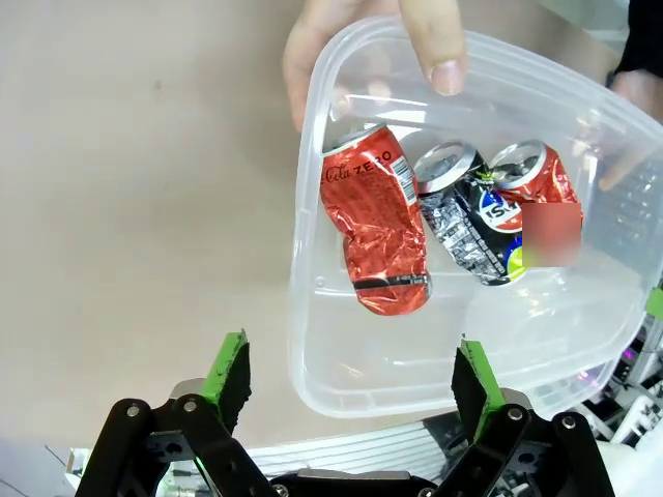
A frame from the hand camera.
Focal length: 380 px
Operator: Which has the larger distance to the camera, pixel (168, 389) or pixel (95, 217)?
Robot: Pixel (168, 389).
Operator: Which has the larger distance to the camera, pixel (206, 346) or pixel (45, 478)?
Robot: Pixel (45, 478).
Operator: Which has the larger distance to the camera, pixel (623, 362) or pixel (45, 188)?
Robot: Pixel (623, 362).
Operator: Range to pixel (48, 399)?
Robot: 34.1 cm.
